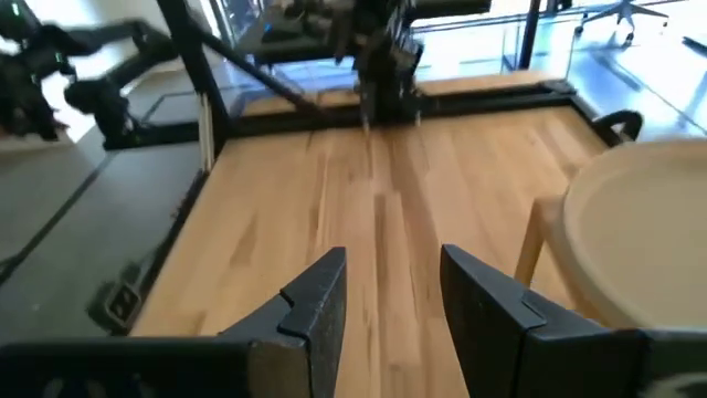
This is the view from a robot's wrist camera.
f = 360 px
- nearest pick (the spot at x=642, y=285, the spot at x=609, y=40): spot at x=642, y=285
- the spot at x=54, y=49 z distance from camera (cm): 64.2
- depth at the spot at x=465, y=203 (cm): 55.4
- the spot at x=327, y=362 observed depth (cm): 7.3
